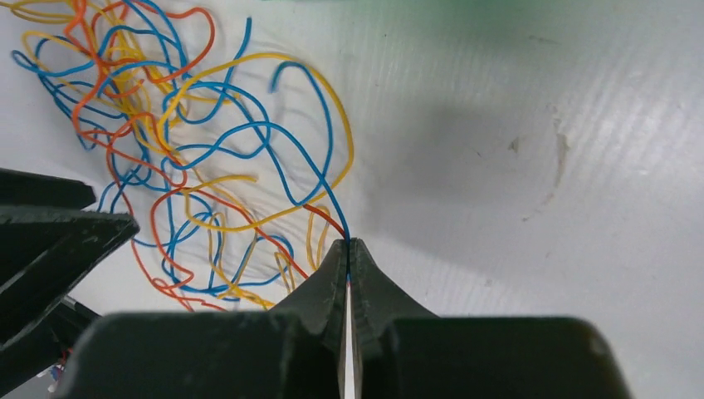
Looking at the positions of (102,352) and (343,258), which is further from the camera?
(343,258)

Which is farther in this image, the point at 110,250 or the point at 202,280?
the point at 202,280

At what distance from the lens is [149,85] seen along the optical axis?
19.9 centimetres

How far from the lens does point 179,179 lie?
214 millimetres

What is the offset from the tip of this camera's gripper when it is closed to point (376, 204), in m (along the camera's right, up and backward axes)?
(0.014, 0.015, -0.018)

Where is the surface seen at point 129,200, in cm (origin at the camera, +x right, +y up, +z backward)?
(-14.8, -0.2, -24.1)

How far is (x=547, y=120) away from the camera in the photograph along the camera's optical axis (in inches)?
5.04

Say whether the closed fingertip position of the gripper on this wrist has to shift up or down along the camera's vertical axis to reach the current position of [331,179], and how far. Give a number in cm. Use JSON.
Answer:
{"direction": "up", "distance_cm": 2.7}

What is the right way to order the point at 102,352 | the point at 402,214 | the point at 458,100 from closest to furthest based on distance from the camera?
1. the point at 102,352
2. the point at 458,100
3. the point at 402,214

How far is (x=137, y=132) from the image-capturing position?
215 millimetres

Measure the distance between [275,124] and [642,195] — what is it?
0.15m

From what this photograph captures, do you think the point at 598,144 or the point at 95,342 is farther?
the point at 598,144

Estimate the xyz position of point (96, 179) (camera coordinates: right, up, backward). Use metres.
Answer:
(-0.175, 0.012, -0.247)

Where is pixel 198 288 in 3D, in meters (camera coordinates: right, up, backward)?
(-0.103, -0.062, -0.243)

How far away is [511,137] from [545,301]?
7.2 cm

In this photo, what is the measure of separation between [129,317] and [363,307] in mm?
53

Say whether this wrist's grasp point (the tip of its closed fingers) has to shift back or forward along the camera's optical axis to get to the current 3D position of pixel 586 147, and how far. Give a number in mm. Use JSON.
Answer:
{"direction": "back", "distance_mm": 24}

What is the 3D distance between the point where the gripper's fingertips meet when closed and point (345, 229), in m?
0.03

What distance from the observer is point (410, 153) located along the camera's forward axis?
0.501 ft

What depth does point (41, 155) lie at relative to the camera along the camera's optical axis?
0.26m

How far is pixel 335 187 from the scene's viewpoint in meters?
0.17

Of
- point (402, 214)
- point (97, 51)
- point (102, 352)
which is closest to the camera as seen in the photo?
point (102, 352)

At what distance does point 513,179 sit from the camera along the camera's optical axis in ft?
0.46

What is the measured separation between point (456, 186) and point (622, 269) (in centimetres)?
6.9

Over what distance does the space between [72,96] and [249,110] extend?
0.14m

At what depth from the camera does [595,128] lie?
4.84 inches

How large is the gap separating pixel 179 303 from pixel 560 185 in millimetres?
253
